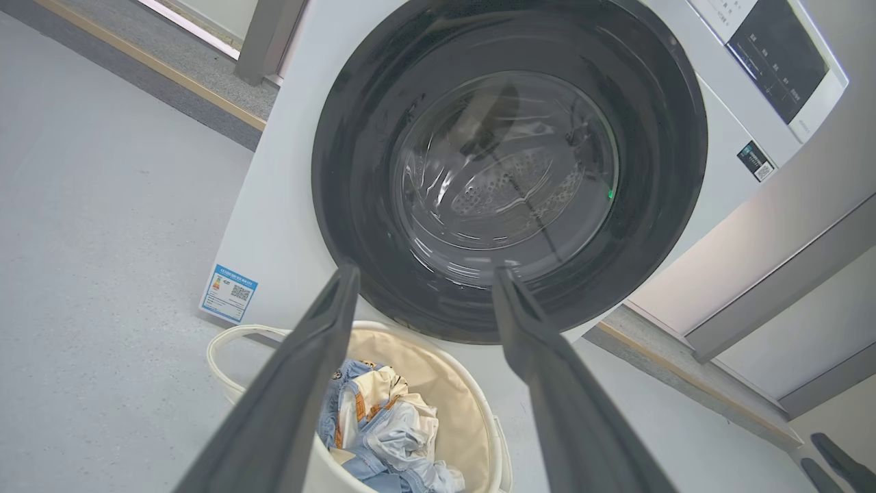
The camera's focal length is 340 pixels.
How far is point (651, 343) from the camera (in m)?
1.60
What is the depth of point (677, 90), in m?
0.37
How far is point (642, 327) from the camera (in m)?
1.70
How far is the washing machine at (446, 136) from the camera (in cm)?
46.4
